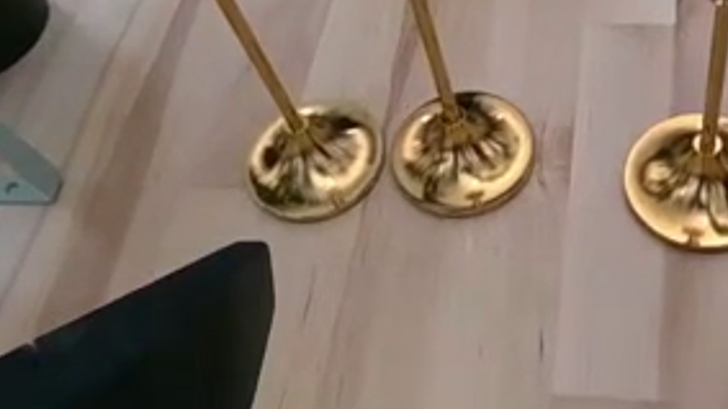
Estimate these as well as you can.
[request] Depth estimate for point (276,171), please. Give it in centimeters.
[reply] Roughly 39.9 cm
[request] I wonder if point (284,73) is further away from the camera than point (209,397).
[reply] Yep
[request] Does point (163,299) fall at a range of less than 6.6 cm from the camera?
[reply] Nope
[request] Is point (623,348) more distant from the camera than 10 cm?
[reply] Yep
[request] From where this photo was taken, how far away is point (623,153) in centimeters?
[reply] Roughly 36.3 cm
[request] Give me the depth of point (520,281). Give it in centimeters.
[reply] Roughly 34.5 cm
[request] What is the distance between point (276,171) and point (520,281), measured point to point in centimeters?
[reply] Roughly 12.8 cm
